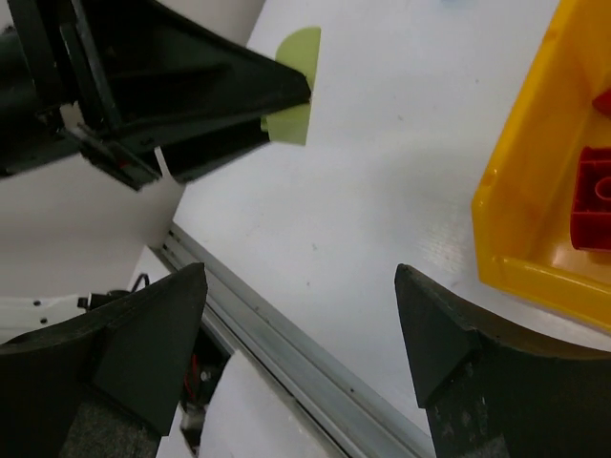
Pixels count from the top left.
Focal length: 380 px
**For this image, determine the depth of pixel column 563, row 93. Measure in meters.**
0.224

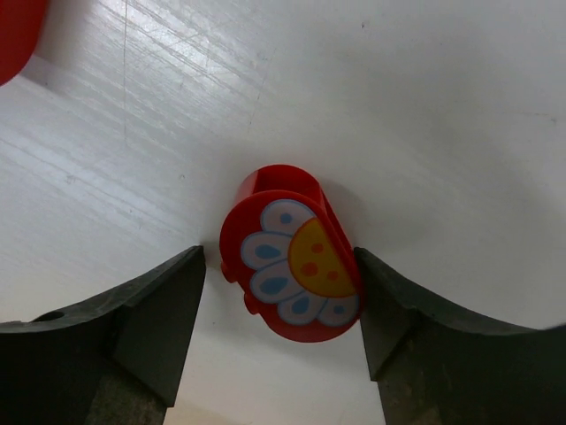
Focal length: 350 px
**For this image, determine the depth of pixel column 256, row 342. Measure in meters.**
0.170

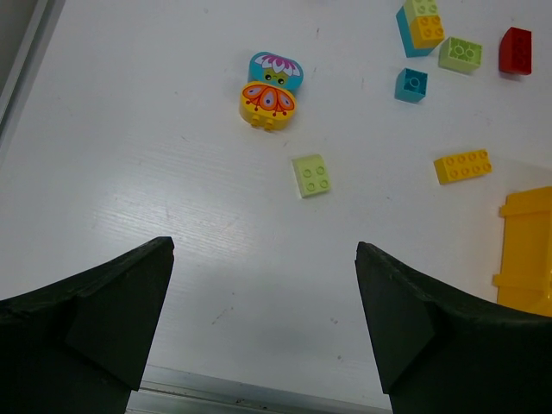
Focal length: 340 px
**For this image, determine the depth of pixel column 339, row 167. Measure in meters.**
0.410

